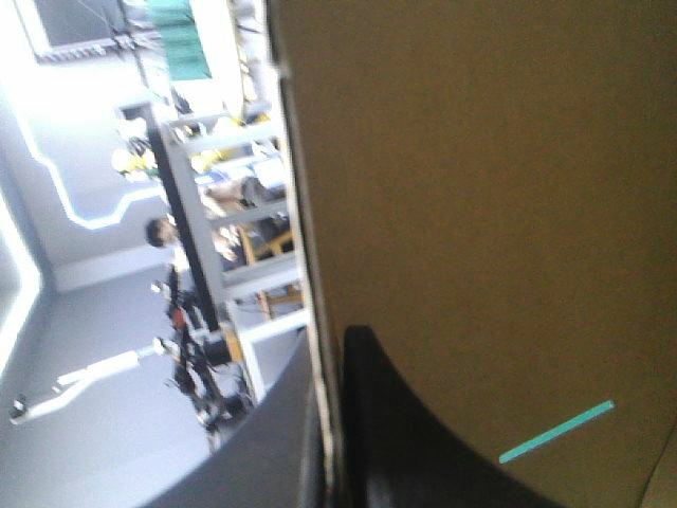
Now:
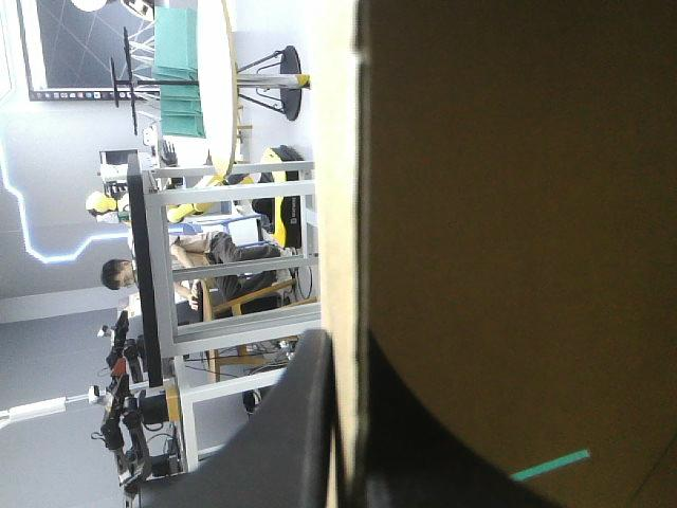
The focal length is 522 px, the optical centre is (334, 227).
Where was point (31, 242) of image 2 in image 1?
[71, 210]
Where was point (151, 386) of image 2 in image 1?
[211, 332]
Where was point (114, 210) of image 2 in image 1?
[142, 167]
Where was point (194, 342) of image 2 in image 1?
[242, 285]
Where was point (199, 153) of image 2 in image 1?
[210, 96]
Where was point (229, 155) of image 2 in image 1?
[239, 93]
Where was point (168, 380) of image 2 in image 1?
[225, 324]
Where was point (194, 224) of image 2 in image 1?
[220, 171]
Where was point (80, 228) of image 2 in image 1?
[114, 190]
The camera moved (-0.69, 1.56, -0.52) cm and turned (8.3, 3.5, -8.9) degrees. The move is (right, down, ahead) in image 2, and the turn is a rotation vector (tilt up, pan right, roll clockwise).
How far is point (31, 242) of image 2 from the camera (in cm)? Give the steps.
Match in image 1: (71, 210)
Lens distortion: small
With the camera's turn undone = (71, 210) rotated by (-8.3, -3.5, 8.9) degrees = (30, 242)
Parallax in x = 30 − 31 = -1 px, too small to triangulate
Estimated depth ≈ 490.8 cm
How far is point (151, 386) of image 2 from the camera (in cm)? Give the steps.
Match in image 1: (211, 332)
Lens distortion: small
With the camera's turn undone = (211, 332) rotated by (-8.3, -3.5, 8.9) degrees = (150, 392)
Parallax in y = 392 − 386 = 6 px, too small to triangulate
Estimated depth ≈ 194.6 cm
